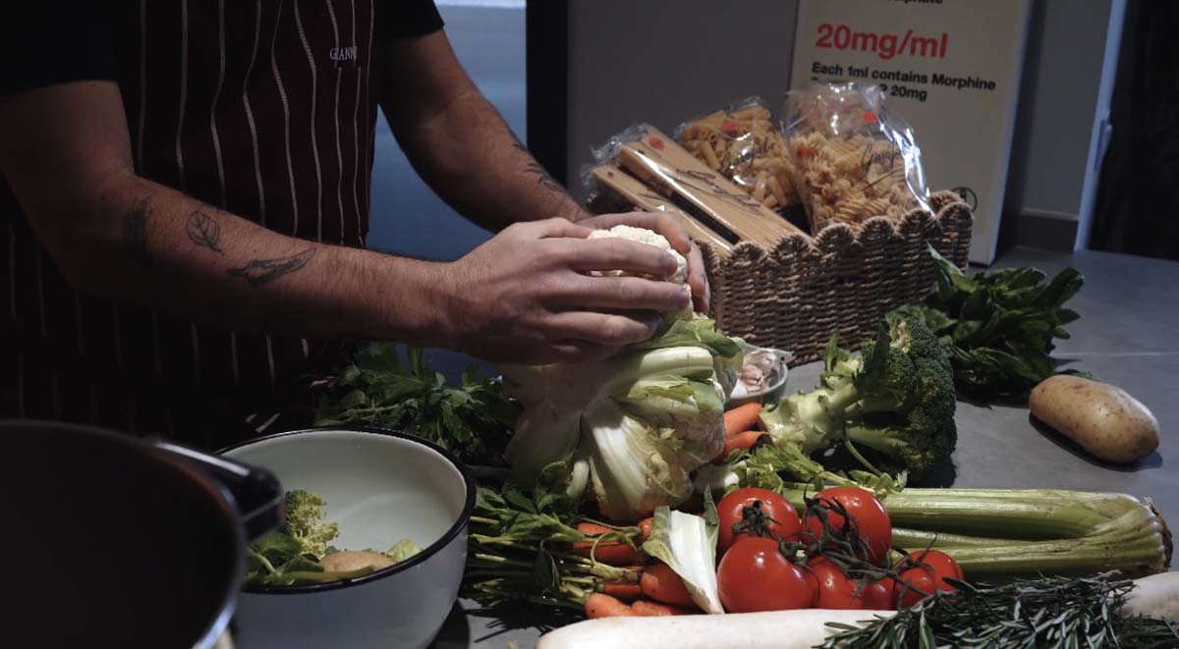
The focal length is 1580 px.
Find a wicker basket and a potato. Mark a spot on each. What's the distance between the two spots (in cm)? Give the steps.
Wicker basket: pixel (833, 277), depth ≈ 173.7 cm
Potato: pixel (1096, 417), depth ≈ 150.7 cm
Offset in the image plane ≈ 25.8 cm
Depth offset = 173.7 − 150.7 = 23.0 cm
Straight-line distance = √(offset in the image plane² + depth offset²) = √(25.8² + 23.0²) = 34.6 cm
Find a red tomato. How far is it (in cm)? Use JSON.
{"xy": [761, 578], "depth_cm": 116.8}
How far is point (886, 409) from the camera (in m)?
1.436
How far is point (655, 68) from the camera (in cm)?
246.9
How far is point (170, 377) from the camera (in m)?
1.359
